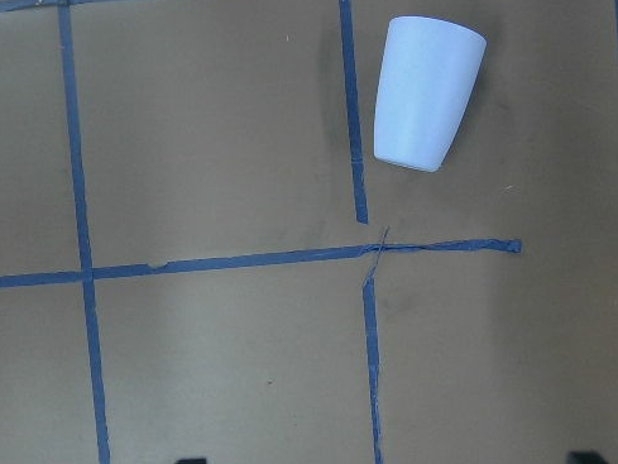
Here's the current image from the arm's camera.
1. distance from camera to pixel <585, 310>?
Roughly 49.5 cm from the viewpoint.
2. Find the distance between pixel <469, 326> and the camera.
Roughly 50.1 cm from the viewpoint.
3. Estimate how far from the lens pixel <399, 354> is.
50.4 cm.
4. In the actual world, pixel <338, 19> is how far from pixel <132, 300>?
They're about 30.1 cm apart.
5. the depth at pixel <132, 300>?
51.7 cm or so.
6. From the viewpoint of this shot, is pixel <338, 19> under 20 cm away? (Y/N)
N
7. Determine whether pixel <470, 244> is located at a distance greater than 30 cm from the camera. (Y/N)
Y
